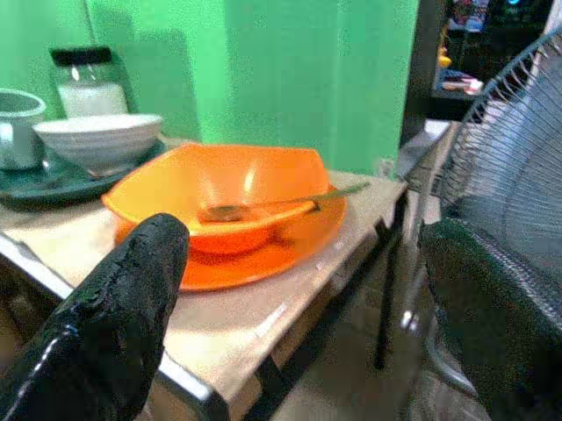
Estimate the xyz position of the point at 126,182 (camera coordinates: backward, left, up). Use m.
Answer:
(-0.325, 0.143, 0.022)

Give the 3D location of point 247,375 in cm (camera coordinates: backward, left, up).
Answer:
(-22.2, 2.1, -10.6)

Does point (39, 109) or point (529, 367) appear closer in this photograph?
point (529, 367)

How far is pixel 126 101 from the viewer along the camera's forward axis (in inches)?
26.43

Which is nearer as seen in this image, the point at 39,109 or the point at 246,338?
the point at 246,338

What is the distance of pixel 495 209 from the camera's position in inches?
16.66

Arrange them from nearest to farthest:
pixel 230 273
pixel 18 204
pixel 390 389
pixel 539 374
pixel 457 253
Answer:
pixel 539 374
pixel 457 253
pixel 230 273
pixel 18 204
pixel 390 389

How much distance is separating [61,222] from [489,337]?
1.363ft

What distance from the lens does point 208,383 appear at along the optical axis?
0.203 meters

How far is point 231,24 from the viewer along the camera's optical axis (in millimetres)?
482

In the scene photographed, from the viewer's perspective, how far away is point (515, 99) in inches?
15.48

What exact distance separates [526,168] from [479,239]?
1.291 feet

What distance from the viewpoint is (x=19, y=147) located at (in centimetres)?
43.8

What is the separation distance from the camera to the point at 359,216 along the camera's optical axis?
1.209ft

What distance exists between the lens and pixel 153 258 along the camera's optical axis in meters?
0.077

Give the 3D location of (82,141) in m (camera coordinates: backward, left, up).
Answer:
(-0.404, 0.228, 0.074)

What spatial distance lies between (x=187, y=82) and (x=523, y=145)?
18.82 inches

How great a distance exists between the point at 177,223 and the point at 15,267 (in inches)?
12.60

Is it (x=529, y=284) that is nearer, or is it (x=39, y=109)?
(x=529, y=284)

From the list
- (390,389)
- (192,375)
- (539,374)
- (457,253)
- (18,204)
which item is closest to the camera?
(539,374)

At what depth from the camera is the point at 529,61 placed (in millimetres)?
379

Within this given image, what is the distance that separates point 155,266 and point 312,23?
0.412 meters

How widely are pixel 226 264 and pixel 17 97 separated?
411mm
